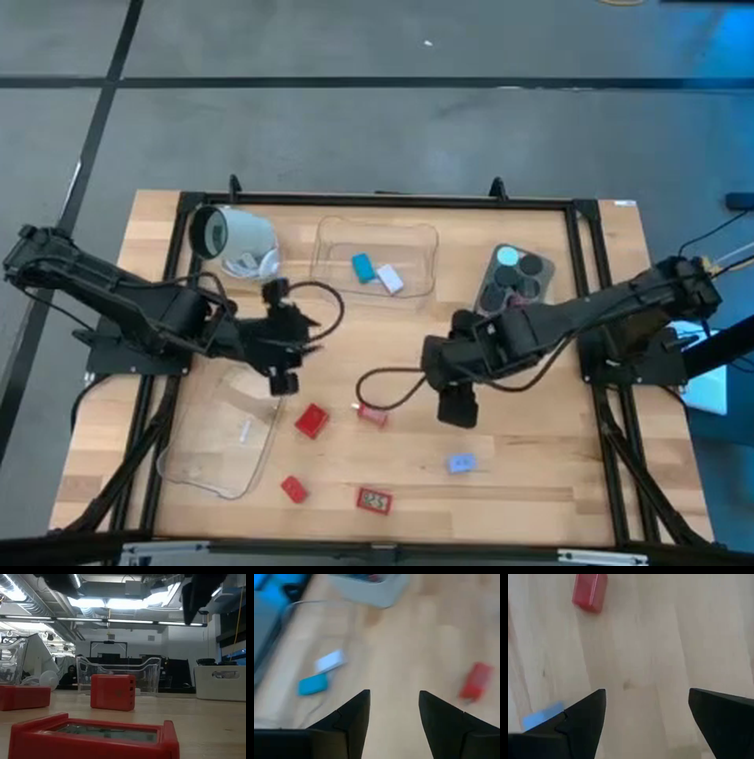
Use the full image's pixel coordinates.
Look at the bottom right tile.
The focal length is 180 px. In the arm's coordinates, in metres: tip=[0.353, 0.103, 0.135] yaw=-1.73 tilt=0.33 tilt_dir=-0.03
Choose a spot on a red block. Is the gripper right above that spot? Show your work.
Red block: at (589, 588)
Where the gripper would land: (645, 677)
Gap right in the picture ~ -0.067 m
Gap up in the picture ~ 0.109 m
Picture right, in the arm's axes = (cos(yaw), sin(yaw)) = (cos(-1.73), sin(-1.73)) = (-0.159, -0.987)
Picture up, in the arm's axes = (-sin(yaw), cos(yaw)) = (0.987, -0.159)
Move = gap right * picture right + gap up * picture up = -0.067 * (-0.159, -0.987) + 0.109 * (0.987, -0.159) = (0.118, 0.049) m
Target = tip + move = (0.353, 0.103) + (0.118, 0.049) = (0.471, 0.152) m
Length of the move = sqrt(0.118**2 + 0.049**2) = 0.128 m
Lined up (within 0.02 m)? 0.128 >= 0.02, so no
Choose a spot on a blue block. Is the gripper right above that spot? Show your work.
Blue block: at (542, 716)
Where the gripper would land: (645, 677)
Gap right in the picture ~ -0.123 m
Gap up in the picture ~ -0.042 m
Picture right, in the arm's axes = (cos(yaw), sin(yaw)) = (cos(-1.73), sin(-1.73)) = (-0.159, -0.987)
Picture up, in the arm's axes = (-sin(yaw), cos(yaw)) = (0.987, -0.159)
Move = gap right * picture right + gap up * picture up = -0.123 * (-0.159, -0.987) + (-0.042) * (0.987, -0.159) = (-0.022, 0.128) m
Target = tip + move = (0.353, 0.103) + (-0.022, 0.128) = (0.331, 0.231) m
Length of the move = sqrt((-0.022)**2 + 0.128**2) = 0.130 m
Lined up (within 0.02 m)? 0.130 >= 0.02, so no
